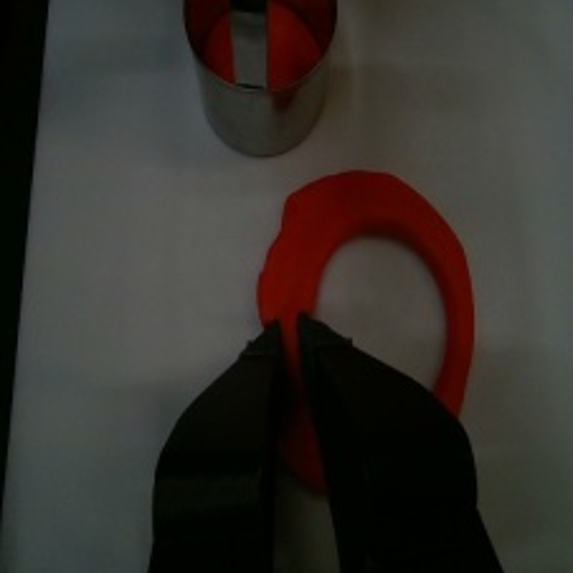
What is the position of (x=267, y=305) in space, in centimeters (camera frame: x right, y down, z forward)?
(-0.7, 0.5, 14.3)

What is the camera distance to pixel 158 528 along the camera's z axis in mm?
70

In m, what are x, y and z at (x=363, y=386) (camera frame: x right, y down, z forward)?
(0.018, 0.018, 0.094)

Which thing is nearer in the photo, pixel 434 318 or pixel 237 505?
pixel 237 505

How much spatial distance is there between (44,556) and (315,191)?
13.6 cm

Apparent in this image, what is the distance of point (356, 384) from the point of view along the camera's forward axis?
0.313ft

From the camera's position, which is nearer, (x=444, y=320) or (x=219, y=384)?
(x=219, y=384)

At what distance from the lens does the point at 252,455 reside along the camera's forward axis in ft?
0.242

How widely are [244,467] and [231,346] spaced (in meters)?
0.078

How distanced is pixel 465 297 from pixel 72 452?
0.150 metres

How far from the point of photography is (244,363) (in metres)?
0.111

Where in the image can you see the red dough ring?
(427, 247)

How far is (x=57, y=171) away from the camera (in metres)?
0.160

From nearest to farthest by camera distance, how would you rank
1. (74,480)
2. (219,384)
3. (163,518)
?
(163,518) → (219,384) → (74,480)

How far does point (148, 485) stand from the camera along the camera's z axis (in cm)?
13.9

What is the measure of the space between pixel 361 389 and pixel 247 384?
0.028 metres

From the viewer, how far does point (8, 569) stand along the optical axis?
0.436ft

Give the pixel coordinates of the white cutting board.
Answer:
[110,282]

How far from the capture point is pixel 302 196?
15.3 centimetres
